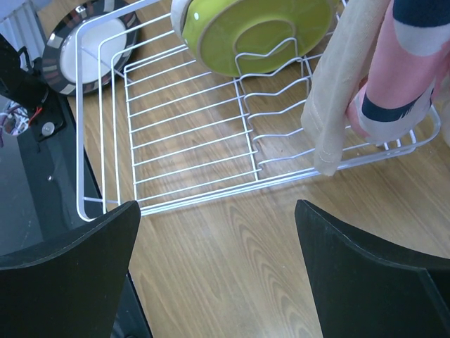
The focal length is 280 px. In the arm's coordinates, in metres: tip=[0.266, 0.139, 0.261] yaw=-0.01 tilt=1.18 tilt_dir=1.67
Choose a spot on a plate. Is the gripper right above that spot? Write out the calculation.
Plate: pixel (222, 28)
Spot straight below the gripper: (268, 234)
Offset right in the picture: about -0.021 m
Offset up in the picture: about 0.214 m
Picture right, in the arm's axes = (cos(yaw), sin(yaw)) = (cos(-0.01), sin(-0.01)) = (1.000, -0.010)
Picture up, in the arm's axes = (-sin(yaw), cos(yaw)) = (0.010, 1.000)
Move = offset right * picture right + offset up * picture up = -0.021 * (1.000, -0.010) + 0.214 * (0.010, 1.000) = (-0.019, 0.214) m
Goal = tip + move = (0.266, 0.139) + (-0.019, 0.214) = (0.247, 0.353) m
Length of the move = sqrt((-0.019)^2 + 0.214^2) = 0.215 m
Lined up (within 0.02 m)? 0.215 >= 0.02, so no
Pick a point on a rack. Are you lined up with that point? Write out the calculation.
Rack: pixel (200, 135)
Spot straight below the gripper: (268, 234)
Offset right in the picture: about -0.099 m
Offset up in the picture: about 0.157 m
Picture right, in the arm's axes = (cos(yaw), sin(yaw)) = (cos(-0.01), sin(-0.01)) = (1.000, -0.010)
Picture up, in the arm's axes = (-sin(yaw), cos(yaw)) = (0.010, 1.000)
Move = offset right * picture right + offset up * picture up = -0.099 * (1.000, -0.010) + 0.157 * (0.010, 1.000) = (-0.097, 0.158) m
Goal = tip + move = (0.266, 0.139) + (-0.097, 0.158) = (0.169, 0.297) m
Length of the move = sqrt((-0.097)^2 + 0.158^2) = 0.185 m
Lined up (within 0.02 m)? 0.185 >= 0.02, so no
